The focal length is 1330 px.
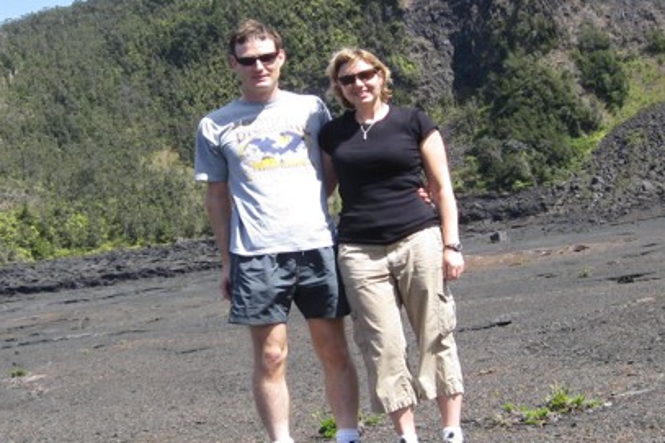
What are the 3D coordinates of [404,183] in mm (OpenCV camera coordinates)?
(292, -153, 5390)

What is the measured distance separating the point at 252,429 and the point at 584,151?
1529 inches

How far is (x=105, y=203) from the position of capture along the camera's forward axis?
56.8 m

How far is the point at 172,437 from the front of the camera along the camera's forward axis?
25.9 feet

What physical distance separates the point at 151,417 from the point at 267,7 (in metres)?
57.5

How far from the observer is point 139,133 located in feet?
214

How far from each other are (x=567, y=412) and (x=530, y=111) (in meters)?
41.5

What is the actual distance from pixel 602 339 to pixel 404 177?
5.13m

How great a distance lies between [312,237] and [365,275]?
0.87ft

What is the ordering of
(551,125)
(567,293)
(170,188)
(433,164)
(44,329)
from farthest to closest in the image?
(170,188) > (551,125) > (44,329) > (567,293) > (433,164)

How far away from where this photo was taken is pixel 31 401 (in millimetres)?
11657

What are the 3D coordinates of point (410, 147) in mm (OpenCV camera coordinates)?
(316, -296, 5348)

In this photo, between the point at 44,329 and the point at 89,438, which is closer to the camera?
the point at 89,438

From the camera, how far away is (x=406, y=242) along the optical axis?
5382 mm

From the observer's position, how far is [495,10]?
57.0 meters

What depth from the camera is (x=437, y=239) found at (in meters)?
5.42

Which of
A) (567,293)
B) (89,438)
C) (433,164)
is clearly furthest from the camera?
(567,293)

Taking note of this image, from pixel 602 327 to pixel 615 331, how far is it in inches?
18.5

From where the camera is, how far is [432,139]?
540 cm

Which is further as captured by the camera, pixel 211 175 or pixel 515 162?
pixel 515 162

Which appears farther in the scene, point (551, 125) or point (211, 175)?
point (551, 125)

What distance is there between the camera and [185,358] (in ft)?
45.9

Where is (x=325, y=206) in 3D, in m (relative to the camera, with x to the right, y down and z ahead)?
(-0.03, -0.06, 5.35)
